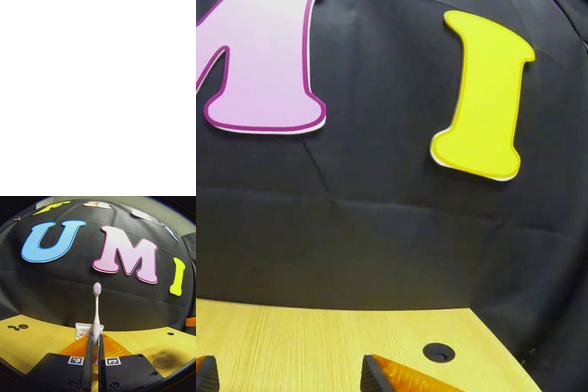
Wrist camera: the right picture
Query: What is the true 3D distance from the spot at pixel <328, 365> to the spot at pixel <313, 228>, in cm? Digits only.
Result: 22.4
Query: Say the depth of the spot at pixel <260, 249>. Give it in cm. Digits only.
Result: 38.2
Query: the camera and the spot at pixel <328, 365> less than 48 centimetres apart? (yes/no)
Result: yes
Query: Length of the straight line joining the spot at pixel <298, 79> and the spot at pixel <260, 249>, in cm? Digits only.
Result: 28.1
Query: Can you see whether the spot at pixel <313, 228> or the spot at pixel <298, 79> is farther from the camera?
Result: spot at pixel <313, 228>
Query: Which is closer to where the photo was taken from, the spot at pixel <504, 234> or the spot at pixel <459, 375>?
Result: spot at pixel <459, 375>
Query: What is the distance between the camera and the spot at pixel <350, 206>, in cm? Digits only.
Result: 39.7
